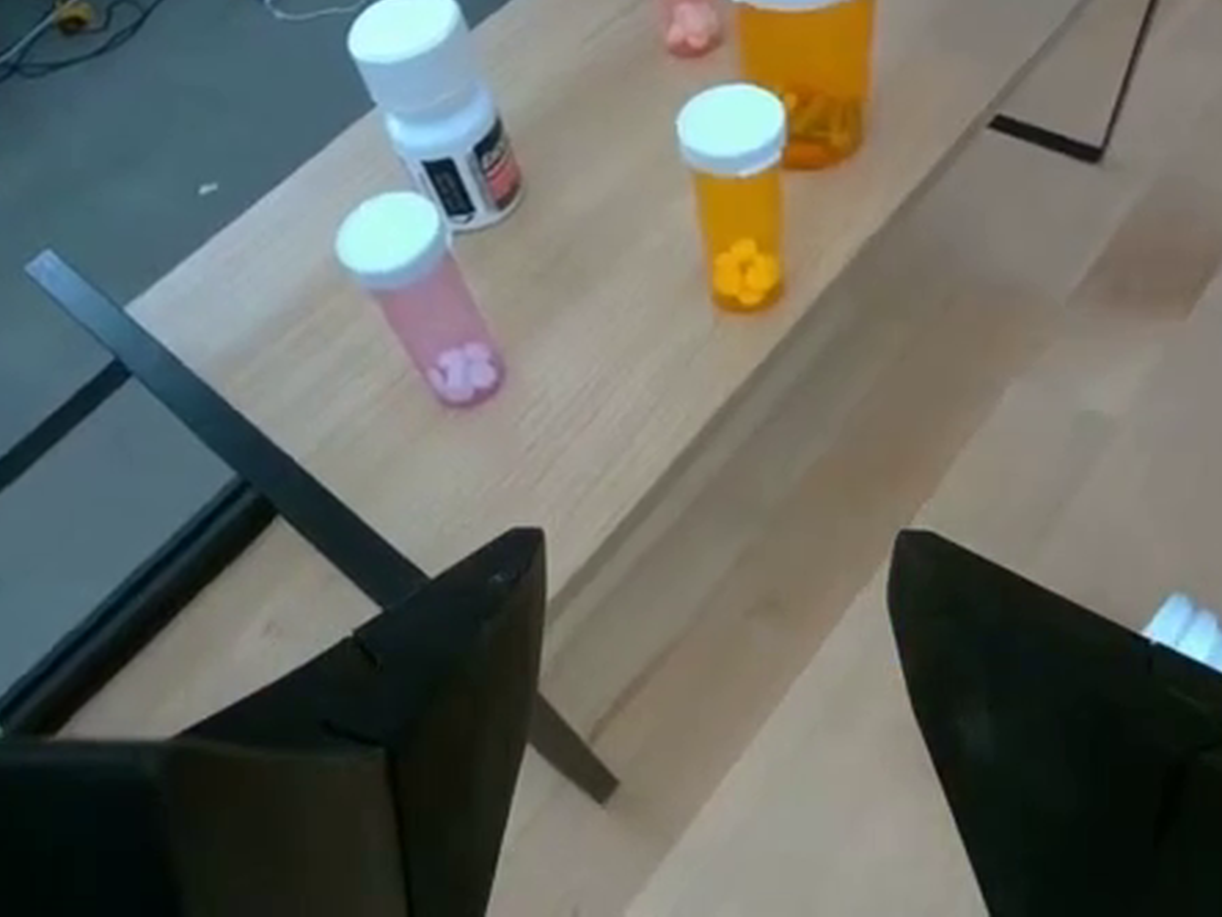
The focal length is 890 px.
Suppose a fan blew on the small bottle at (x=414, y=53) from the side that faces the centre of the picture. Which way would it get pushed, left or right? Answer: Left
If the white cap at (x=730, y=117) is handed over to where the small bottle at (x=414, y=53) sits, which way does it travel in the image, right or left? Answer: Left
